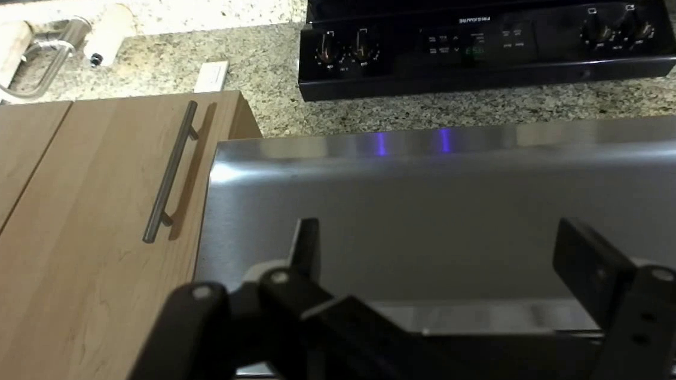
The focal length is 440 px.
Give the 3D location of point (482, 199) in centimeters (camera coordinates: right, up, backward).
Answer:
(11.2, -0.8, -33.5)

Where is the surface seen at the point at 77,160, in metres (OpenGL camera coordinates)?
(-0.336, 0.038, -0.583)

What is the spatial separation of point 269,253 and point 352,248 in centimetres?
7.6

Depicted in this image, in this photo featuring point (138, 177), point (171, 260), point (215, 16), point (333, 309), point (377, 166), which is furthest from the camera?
point (215, 16)

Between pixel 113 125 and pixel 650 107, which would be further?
pixel 650 107

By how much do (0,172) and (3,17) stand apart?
0.840 metres

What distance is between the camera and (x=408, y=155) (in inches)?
12.94

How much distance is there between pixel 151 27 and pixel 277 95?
456mm

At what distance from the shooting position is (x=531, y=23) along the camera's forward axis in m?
0.925

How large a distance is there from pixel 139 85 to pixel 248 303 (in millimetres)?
1115

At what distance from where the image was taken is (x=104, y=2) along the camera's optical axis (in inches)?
44.87

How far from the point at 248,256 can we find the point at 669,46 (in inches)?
37.16

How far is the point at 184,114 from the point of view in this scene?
1.859ft

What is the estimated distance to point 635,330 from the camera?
0.085 metres

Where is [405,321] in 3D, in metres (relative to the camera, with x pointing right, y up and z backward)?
(0.063, -0.124, -0.407)

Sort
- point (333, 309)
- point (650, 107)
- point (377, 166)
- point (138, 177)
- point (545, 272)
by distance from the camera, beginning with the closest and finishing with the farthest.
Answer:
1. point (333, 309)
2. point (377, 166)
3. point (545, 272)
4. point (138, 177)
5. point (650, 107)

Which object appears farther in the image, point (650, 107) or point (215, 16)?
point (215, 16)

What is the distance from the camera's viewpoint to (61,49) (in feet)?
3.809

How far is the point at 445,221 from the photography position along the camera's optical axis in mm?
352

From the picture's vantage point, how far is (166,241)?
498 millimetres

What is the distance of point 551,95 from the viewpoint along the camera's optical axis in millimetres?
918

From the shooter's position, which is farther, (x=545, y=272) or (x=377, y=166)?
(x=545, y=272)

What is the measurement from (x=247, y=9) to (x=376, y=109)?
0.460m
